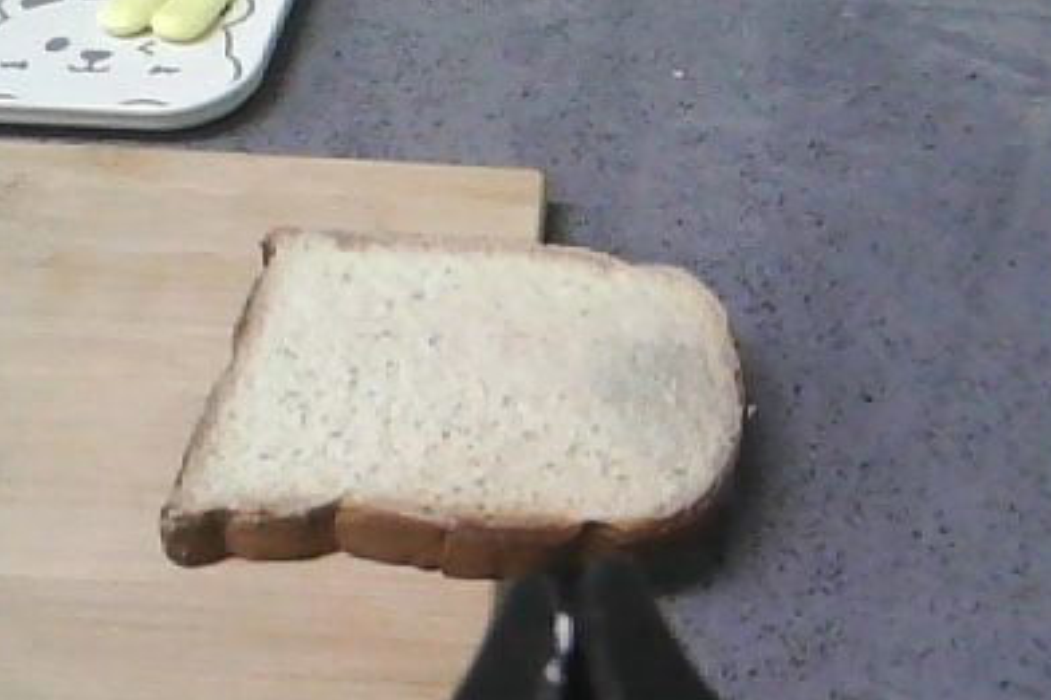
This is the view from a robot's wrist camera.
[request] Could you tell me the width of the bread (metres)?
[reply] 0.136
